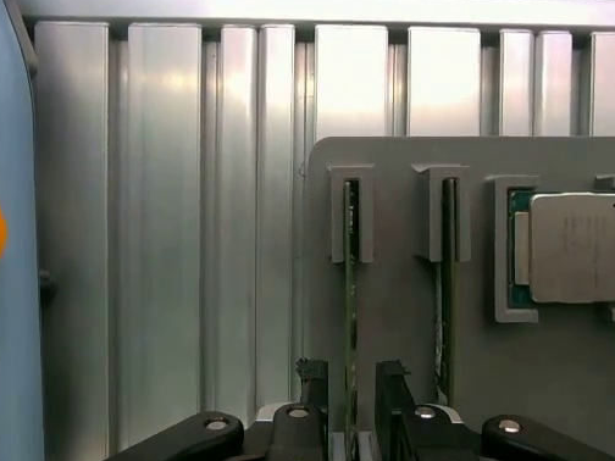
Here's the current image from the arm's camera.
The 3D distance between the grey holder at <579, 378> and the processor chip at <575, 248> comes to 59 mm.
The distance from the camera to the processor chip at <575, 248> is 181 mm.
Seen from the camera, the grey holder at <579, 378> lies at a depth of 196 mm.
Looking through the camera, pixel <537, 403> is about 197 mm away.
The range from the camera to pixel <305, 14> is 204 mm.
